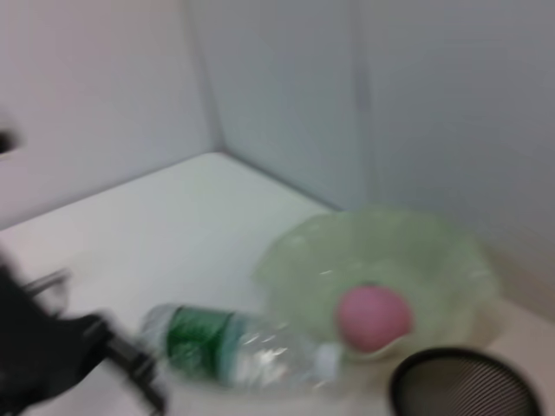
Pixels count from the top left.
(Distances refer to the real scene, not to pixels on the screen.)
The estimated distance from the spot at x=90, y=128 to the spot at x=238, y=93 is 227 mm.
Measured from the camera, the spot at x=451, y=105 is 467 mm away.
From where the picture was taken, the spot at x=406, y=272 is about 546 mm away.
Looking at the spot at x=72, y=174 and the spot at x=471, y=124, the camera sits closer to the spot at x=471, y=124.
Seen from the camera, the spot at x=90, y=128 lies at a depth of 788 mm.
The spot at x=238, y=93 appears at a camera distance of 787 mm.
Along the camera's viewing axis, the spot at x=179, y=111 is 861 mm out.
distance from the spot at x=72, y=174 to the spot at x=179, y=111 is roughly 194 mm
